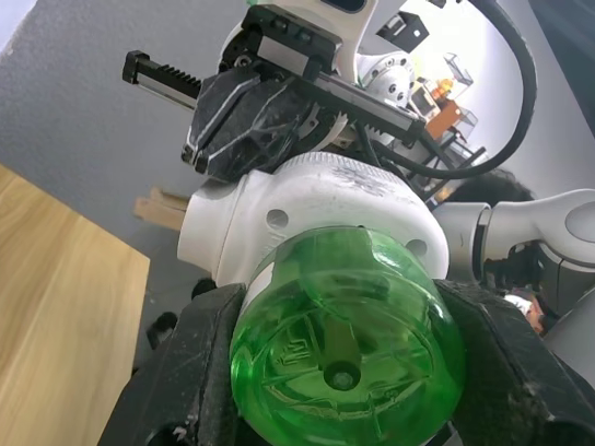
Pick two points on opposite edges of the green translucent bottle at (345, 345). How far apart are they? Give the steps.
True size ~ 4.1 cm
Opposite edges: (231, 345), (463, 345)
Size in the image = 463 - 231 = 232 px
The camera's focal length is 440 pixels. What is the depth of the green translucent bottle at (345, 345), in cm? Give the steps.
Depth = focal length * true size / size in the image = 440 * 4.1 / 232 = 7.8 cm
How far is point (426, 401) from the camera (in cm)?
7.9
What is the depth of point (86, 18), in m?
0.60
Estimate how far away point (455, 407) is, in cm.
7.9
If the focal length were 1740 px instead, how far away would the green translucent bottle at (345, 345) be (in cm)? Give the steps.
Depth = focal length * true size / size in the image = 1740 * 4.1 / 232 = 30.7 cm
